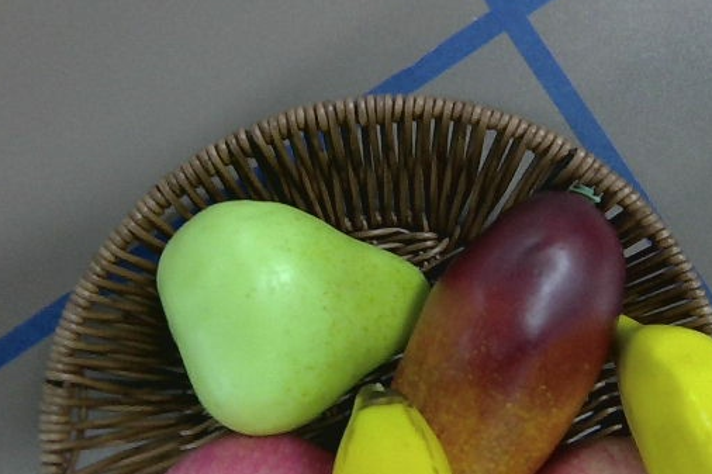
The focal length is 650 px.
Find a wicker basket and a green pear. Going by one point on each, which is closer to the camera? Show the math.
Wicker basket: at (408, 172), depth ≈ 23.7 cm
Green pear: at (283, 308), depth ≈ 18.9 cm
Compare the depths: 18.9 < 23.7
Closer to the camera: green pear
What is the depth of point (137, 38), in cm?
25.7
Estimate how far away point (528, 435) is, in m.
0.19
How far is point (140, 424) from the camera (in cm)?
23.4
